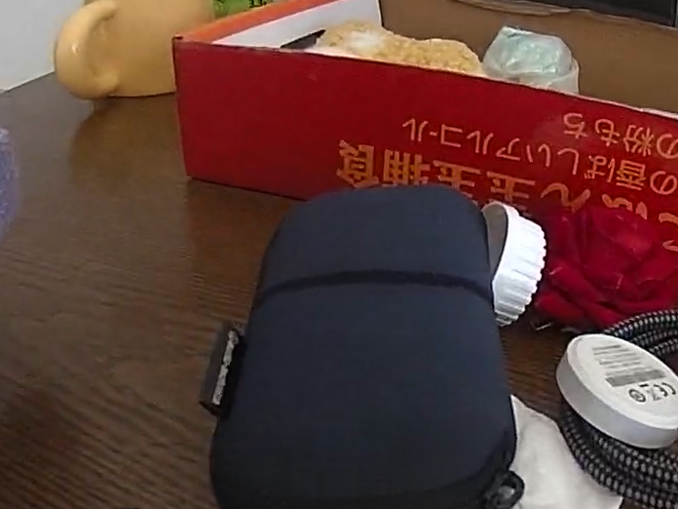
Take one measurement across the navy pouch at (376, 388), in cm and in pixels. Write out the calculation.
Real size ≈ 7.2 cm
Endpoints: (213, 391), (508, 387)
Size in the image = √((508 − 213)² + (391 − 387)²) = 295 px
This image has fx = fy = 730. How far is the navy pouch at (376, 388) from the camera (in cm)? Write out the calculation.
Depth = focal length × real size ÷ size in the image = 730 × 7.2 ÷ 295 = 17.8 cm
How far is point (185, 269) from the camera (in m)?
0.28
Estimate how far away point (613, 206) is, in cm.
26.6
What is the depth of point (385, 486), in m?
0.15
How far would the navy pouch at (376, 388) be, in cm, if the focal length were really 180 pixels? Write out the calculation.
Depth = focal length × real size ÷ size in the image = 180 × 7.2 ÷ 295 = 4.4 cm
